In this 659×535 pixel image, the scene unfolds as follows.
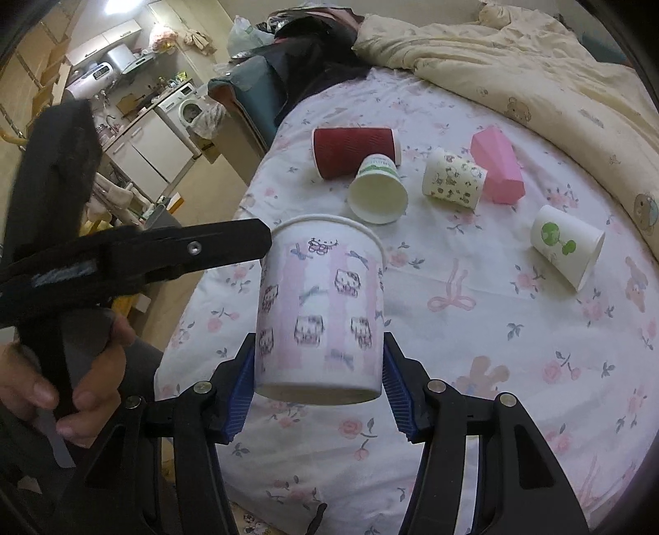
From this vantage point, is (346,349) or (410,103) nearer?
(346,349)

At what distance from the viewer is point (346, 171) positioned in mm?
359

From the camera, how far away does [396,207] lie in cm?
28.7

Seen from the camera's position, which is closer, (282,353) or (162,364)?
(282,353)

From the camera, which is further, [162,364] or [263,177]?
[263,177]

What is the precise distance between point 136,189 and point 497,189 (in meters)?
2.58

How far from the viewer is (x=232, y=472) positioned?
0.19 m

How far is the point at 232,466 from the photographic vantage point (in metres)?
0.19

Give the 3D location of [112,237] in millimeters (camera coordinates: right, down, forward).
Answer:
(-75, -13, 68)

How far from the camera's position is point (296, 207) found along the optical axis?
38.2 cm

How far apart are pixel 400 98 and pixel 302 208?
0.38 meters

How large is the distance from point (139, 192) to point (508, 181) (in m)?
2.61

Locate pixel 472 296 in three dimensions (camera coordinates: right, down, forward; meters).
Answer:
(0.153, 0.023, 0.220)

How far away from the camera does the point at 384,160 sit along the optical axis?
29.9cm

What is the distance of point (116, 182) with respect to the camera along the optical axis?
160.7 cm

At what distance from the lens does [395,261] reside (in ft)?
0.90

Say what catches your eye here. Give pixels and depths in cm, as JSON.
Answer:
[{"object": "white green-banded cup", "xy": [377, 191], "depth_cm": 27.9}, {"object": "small patterned cup", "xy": [453, 181], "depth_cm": 24.6}, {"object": "flowered white bedsheet", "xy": [474, 371], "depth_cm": 18.3}, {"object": "ribbed dark-red paper cup", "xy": [356, 150], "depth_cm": 32.9}, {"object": "pink faceted cup", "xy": [498, 169], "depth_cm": 23.2}]

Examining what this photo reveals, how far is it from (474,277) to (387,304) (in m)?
0.10
